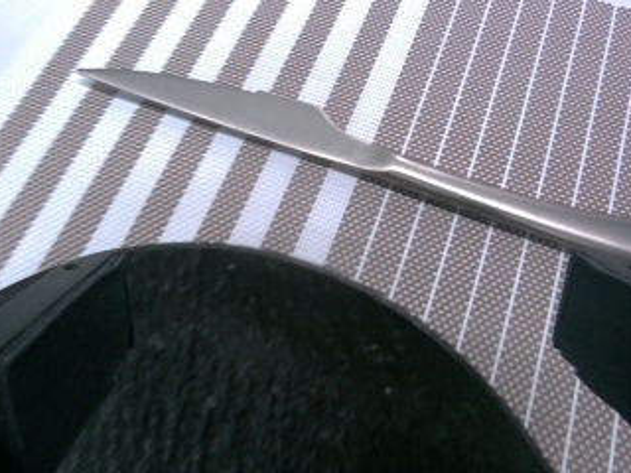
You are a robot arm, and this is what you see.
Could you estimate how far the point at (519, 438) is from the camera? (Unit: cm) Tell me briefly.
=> 11.0cm or so.
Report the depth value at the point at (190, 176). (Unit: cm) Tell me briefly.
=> The point at (190, 176) sits about 15.5cm away.
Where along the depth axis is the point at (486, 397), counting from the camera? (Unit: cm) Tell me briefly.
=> About 11.3cm.
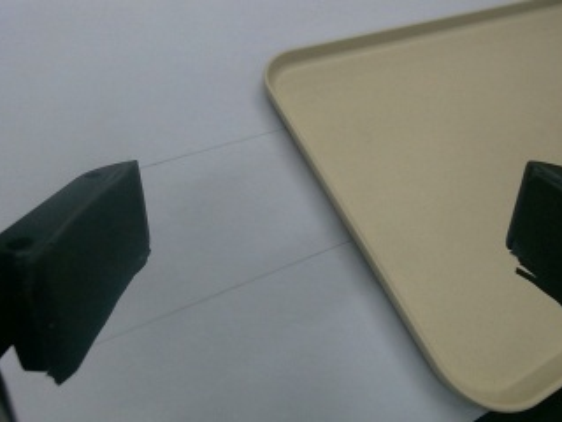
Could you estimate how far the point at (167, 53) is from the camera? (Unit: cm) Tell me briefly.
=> 28.5cm or so.
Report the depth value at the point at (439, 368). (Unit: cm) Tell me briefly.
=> The point at (439, 368) sits about 17.6cm away.
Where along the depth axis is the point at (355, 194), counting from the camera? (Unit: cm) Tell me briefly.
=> About 23.3cm.
